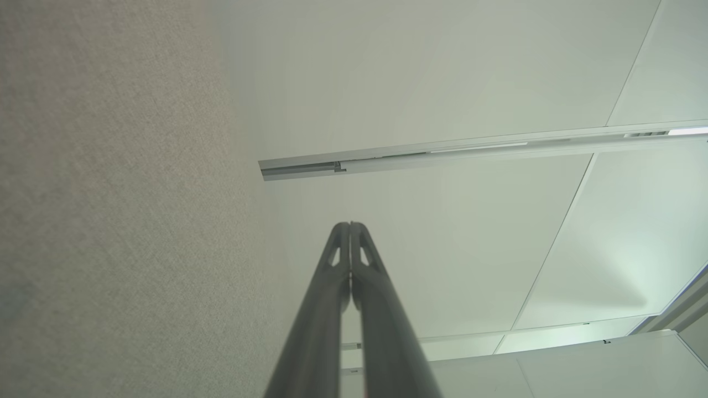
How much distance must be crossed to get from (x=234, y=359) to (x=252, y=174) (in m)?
0.23

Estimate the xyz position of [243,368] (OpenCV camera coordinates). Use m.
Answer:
(-0.124, 0.173, 0.292)

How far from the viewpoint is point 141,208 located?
17.5cm

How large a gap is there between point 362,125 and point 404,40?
7.00 inches

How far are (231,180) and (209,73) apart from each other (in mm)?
116

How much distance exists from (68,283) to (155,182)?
8.5 centimetres

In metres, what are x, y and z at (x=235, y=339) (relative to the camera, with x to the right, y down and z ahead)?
(-0.126, 0.133, 0.278)

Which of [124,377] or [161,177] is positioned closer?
[124,377]

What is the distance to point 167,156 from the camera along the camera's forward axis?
0.666 feet

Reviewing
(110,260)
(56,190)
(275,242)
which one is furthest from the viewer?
(275,242)

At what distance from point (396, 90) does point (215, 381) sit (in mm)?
547

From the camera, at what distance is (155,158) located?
0.625ft

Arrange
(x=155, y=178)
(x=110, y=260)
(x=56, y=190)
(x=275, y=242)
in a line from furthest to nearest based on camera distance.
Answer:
(x=275, y=242) > (x=155, y=178) > (x=110, y=260) > (x=56, y=190)

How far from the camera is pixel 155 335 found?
0.18 m

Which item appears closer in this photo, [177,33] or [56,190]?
[56,190]

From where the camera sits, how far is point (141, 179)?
0.18m

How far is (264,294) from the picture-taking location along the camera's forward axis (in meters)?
0.37

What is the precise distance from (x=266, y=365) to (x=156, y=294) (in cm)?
23.9

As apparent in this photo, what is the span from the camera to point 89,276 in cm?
13.7

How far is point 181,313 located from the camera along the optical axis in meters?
0.20

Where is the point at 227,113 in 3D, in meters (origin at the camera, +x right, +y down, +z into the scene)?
(-0.152, -0.116, 0.314)

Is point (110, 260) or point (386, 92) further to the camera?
point (386, 92)

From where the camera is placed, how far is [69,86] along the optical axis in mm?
130
